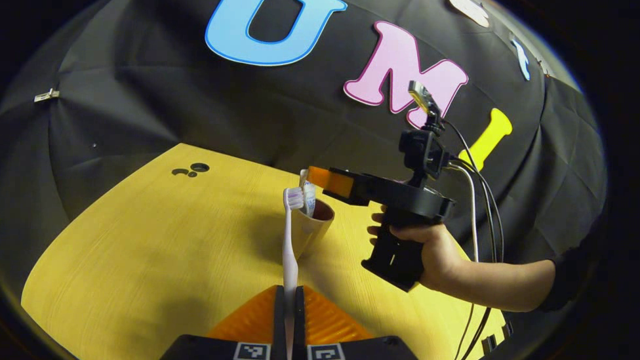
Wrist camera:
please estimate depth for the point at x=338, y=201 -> Roughly 63 centimetres.
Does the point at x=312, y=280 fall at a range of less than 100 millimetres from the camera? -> no
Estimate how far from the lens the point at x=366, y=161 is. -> Looks like 64 centimetres.
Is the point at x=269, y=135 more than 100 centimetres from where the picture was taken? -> no
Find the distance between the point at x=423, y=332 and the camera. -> The depth is 26 centimetres.
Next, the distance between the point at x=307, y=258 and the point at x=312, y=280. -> Looks like 6 centimetres.
